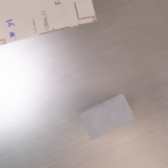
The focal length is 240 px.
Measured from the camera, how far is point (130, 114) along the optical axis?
35.2 centimetres

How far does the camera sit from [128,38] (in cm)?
40.5

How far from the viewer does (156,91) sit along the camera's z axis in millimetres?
402

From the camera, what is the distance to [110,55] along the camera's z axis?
40.4 cm

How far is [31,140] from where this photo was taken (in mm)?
402

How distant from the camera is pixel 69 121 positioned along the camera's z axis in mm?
402
